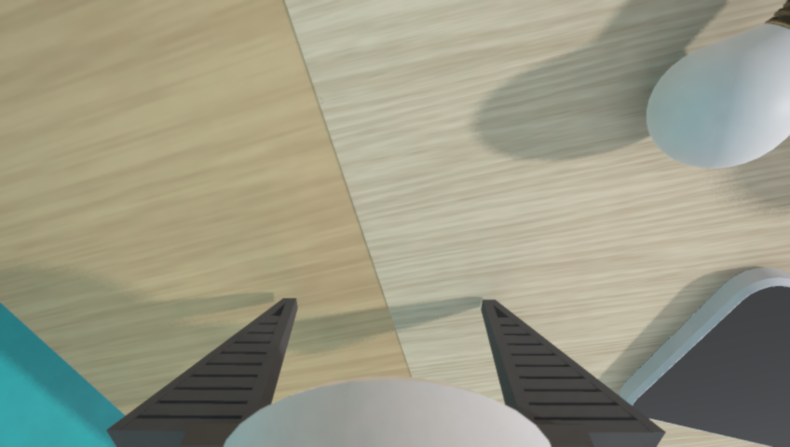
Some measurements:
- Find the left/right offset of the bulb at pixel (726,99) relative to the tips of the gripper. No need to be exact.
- Right: 7 cm.
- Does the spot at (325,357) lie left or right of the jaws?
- Left.
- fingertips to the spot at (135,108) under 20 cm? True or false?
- True.
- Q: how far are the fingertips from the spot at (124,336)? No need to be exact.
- 11 cm.
